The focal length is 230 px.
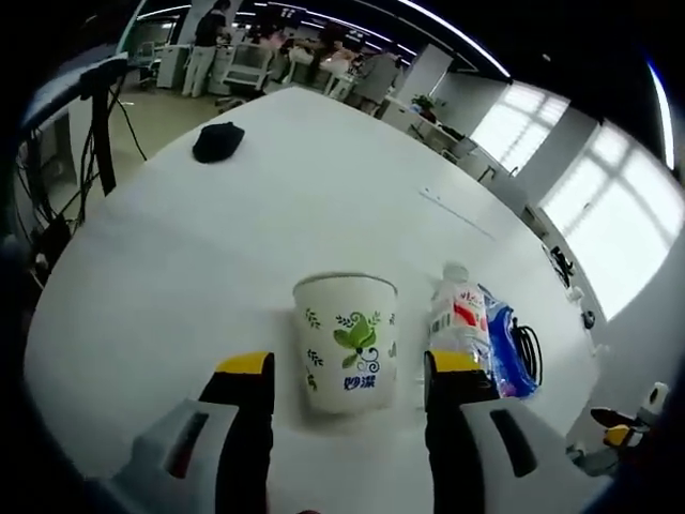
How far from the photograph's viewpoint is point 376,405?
10.3 centimetres

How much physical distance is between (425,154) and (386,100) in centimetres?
239.2

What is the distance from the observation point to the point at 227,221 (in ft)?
0.647

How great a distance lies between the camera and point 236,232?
19.4 cm

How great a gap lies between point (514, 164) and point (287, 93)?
3.572m

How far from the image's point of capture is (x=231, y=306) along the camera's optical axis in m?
0.152

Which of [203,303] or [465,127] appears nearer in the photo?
[203,303]

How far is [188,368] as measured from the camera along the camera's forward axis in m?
0.108

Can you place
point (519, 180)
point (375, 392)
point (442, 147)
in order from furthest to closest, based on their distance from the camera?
point (442, 147) > point (519, 180) > point (375, 392)

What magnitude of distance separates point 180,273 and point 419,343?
0.743ft

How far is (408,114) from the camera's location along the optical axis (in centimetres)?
263.1

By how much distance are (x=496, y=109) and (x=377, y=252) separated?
16.416ft

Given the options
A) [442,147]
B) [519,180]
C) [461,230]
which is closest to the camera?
[461,230]

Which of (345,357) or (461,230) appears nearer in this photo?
(345,357)

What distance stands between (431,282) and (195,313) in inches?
10.30

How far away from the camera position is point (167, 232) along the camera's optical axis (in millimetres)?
157

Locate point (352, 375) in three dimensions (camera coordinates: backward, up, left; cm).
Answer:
(-10.7, -6.4, -0.2)

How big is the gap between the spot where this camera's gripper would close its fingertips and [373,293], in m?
0.033

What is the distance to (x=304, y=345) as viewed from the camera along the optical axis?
125mm

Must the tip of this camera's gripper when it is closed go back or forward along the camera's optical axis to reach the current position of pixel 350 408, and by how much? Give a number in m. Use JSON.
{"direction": "back", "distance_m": 0.024}

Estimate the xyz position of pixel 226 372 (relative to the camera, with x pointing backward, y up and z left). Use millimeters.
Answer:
(-80, -53, 55)

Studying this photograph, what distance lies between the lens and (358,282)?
13.2 centimetres

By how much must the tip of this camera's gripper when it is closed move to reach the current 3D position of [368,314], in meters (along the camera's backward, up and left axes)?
(0.000, 0.016, -0.014)

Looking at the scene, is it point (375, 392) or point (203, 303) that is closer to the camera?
point (375, 392)

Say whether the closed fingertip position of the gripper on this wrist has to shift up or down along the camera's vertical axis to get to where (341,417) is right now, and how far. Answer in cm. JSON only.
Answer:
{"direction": "down", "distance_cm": 6.8}

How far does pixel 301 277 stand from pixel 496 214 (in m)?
0.846

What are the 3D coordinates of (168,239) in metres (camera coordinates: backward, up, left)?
(-0.155, 0.013, 0.162)
